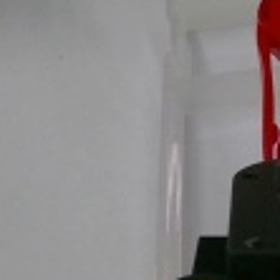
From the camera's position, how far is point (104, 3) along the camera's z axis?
0.824ft

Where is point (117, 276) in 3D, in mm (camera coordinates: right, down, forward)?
(-7, 44, 180)

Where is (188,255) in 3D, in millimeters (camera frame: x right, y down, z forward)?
(16, 37, 176)

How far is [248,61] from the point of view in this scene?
0.21m

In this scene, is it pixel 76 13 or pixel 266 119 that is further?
pixel 76 13

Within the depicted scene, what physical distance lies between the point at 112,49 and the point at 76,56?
0.60 inches

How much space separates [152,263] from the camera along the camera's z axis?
0.18 meters

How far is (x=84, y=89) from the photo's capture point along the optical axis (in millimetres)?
227

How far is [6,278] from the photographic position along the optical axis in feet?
0.63

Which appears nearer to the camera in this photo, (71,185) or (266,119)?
(266,119)

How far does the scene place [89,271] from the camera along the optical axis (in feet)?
0.60

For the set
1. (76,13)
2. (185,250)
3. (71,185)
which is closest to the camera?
(185,250)

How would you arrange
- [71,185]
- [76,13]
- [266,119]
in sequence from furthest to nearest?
[76,13] > [71,185] > [266,119]

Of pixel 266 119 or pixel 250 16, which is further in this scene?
pixel 250 16

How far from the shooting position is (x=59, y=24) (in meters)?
0.25

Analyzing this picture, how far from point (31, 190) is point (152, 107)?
5.3 centimetres

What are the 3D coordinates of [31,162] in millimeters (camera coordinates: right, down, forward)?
(-39, 9, 216)

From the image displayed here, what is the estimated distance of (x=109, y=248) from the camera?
7.34 inches

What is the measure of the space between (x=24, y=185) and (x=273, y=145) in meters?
0.13

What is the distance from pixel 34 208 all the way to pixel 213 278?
0.476 feet

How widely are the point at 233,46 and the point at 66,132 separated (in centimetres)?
7.2

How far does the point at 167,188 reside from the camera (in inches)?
7.53

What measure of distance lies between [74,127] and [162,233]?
6.0 cm
